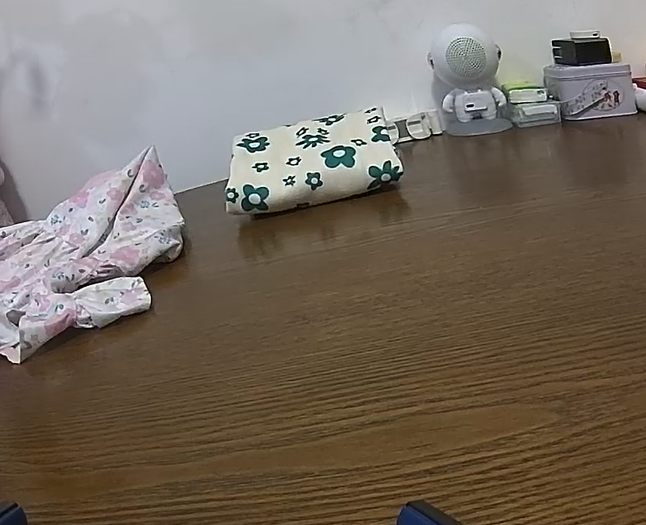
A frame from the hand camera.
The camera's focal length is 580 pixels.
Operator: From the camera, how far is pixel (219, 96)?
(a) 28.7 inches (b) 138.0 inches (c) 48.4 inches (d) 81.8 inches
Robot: (a) 28.7 inches
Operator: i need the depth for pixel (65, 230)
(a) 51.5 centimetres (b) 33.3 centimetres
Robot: (a) 51.5 centimetres
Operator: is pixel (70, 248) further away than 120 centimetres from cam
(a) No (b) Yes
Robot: (a) No
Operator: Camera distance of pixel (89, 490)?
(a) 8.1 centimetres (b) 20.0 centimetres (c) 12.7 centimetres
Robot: (b) 20.0 centimetres
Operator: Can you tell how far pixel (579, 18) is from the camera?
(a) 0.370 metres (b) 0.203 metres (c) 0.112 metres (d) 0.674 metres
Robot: (d) 0.674 metres
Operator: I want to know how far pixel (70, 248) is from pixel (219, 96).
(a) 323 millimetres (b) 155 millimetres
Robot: (a) 323 millimetres
